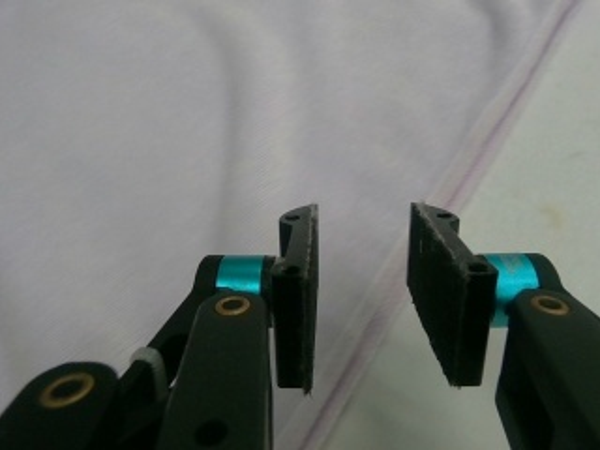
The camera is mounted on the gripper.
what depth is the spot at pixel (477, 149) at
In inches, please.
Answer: 6.4
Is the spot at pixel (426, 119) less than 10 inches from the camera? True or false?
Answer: True.
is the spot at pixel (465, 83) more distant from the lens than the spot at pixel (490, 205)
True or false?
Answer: True.
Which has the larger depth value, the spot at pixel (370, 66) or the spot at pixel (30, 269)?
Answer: spot at pixel (370, 66)
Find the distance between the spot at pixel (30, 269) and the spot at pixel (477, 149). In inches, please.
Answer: 7.2
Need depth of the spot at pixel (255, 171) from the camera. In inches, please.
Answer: 6.8
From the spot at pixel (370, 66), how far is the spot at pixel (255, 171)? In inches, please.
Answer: 3.3
